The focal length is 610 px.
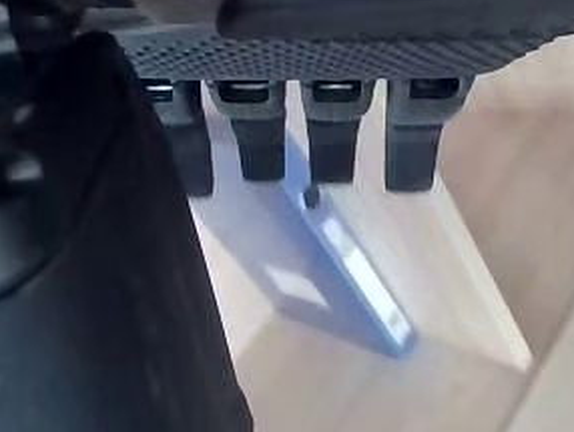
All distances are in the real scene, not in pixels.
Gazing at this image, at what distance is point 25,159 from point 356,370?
1.923 ft

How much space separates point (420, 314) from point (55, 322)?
0.587 meters

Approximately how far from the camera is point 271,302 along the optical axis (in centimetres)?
75.0

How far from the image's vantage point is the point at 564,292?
1.921 ft

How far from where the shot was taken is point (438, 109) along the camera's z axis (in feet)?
0.478

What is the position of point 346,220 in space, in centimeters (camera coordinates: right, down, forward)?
(5.5, 0.5, 57.6)

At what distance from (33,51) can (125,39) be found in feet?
0.095

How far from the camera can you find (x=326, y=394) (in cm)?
60.3

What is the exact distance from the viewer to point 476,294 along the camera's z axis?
1.779ft

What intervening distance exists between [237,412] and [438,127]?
0.335 feet

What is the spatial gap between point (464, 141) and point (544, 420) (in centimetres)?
37.2

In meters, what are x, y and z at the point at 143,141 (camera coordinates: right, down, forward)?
(-0.015, -0.008, 0.065)

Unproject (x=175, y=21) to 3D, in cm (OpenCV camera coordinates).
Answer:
(-1.2, -2.2, 6.8)

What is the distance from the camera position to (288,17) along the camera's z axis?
0.063 m

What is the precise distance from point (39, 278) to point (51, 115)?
0.048 feet

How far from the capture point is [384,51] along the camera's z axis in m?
0.097

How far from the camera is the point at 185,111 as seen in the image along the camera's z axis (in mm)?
146

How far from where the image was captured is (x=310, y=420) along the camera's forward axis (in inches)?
23.16
